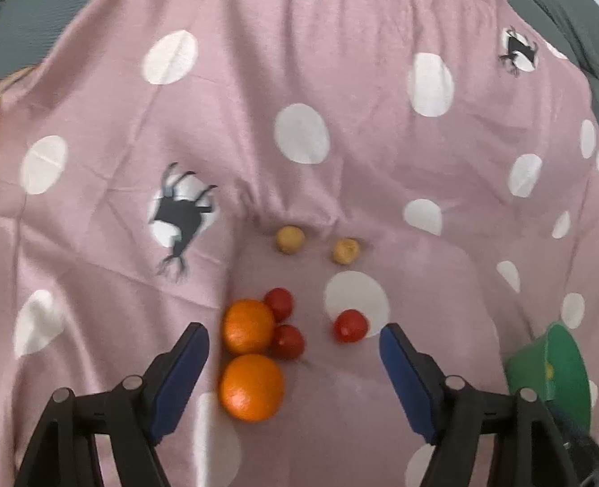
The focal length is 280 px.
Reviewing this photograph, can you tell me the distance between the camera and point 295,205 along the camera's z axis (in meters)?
0.26

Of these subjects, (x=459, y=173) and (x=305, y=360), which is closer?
(x=305, y=360)

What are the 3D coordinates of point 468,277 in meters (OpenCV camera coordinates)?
(0.204, 0.039, 0.285)

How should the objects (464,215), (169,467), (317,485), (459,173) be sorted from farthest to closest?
1. (464,215)
2. (459,173)
3. (317,485)
4. (169,467)

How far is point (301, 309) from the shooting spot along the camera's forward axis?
0.23m

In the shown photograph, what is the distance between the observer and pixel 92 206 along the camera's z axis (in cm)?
21.0

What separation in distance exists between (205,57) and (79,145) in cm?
16.6

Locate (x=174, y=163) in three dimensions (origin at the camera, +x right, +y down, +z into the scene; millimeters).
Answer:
(-117, -76, 233)

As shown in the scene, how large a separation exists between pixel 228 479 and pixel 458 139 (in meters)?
0.39

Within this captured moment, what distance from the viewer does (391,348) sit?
0.317 ft

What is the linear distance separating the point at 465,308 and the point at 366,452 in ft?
0.63

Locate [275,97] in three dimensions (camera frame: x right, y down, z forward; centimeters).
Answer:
(-2.4, -15.2, 25.6)

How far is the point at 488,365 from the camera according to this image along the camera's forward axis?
0.22 metres

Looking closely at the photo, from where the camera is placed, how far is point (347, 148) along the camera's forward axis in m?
0.31

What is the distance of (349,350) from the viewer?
0.726 feet

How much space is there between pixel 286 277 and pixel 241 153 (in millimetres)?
122

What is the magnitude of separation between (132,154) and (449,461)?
0.32 m

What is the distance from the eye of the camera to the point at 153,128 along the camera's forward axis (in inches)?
9.51

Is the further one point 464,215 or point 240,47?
point 464,215

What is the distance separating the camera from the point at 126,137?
23.5cm

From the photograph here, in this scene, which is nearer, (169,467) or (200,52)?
(169,467)

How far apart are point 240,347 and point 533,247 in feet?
1.68

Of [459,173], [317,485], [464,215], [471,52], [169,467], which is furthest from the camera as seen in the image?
[464,215]
